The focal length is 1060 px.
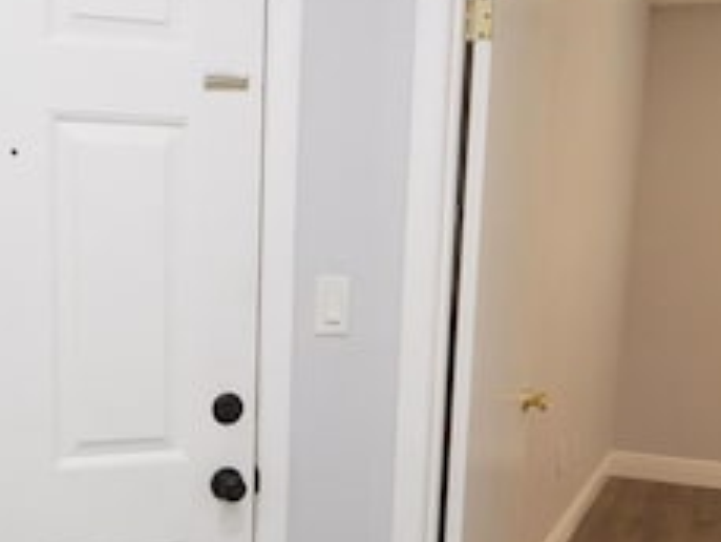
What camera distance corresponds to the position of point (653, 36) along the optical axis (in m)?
5.40

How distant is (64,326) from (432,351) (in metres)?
0.69

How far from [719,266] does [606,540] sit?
1.62m

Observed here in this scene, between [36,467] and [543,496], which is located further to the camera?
[543,496]

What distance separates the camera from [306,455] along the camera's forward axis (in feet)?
6.53

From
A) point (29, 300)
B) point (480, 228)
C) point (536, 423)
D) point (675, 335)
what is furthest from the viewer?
point (675, 335)

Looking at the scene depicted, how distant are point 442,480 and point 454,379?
0.68 feet

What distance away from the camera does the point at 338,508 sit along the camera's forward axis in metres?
2.02

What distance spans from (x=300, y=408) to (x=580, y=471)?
304 centimetres

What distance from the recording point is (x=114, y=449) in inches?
72.3

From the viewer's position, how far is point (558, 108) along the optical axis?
3.24m

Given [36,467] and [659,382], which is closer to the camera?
[36,467]

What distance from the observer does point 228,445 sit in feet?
6.32

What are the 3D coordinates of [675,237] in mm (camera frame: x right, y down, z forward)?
(1538, -138, 5398)

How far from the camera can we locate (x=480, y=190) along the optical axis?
6.89 feet

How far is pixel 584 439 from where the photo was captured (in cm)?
472

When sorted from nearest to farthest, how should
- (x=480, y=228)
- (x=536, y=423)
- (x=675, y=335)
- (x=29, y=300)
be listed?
1. (x=29, y=300)
2. (x=480, y=228)
3. (x=536, y=423)
4. (x=675, y=335)

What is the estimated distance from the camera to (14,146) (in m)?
1.71

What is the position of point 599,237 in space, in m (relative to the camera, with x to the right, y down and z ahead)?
(0.98, -0.12, 4.52)

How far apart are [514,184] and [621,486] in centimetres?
336

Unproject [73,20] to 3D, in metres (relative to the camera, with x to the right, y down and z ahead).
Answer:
(-0.46, -0.40, 1.75)

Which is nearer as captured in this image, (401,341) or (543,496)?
(401,341)

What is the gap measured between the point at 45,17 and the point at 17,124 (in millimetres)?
174
